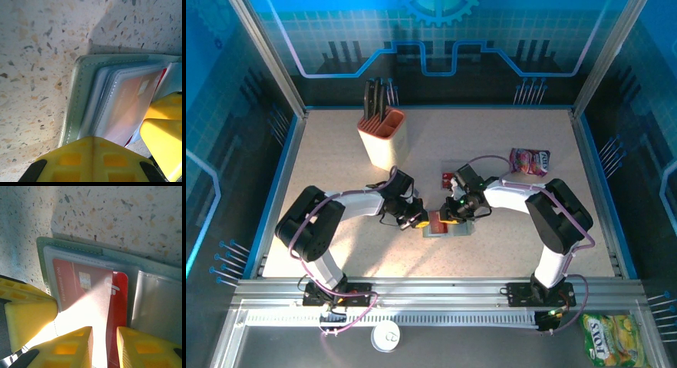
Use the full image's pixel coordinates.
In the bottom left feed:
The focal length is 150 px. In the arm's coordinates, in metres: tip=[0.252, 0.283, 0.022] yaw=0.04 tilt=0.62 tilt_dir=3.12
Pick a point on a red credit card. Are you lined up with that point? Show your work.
Red credit card: pixel (83, 288)
Going straight down, the gripper lands at: (110, 328)
Error right in the image ≈ -0.019 m
Error up in the image ≈ 0.026 m
Image right, in the arm's axes = (cos(yaw), sin(yaw)) = (cos(0.04), sin(0.04)) = (0.999, 0.040)
Image up, in the arm's axes = (-sin(yaw), cos(yaw)) = (-0.040, 0.999)
Move = error right × image right + error up × image up = -0.019 × (0.999, 0.040) + 0.026 × (-0.040, 0.999) = (-0.020, 0.025) m
Target = tip + move = (0.252, 0.283) + (-0.020, 0.025) = (0.232, 0.308) m
Length of the move = √((-0.020)² + 0.025²) = 0.032 m
Lined up (within 0.02 m)? 0.032 ≥ 0.02, so no
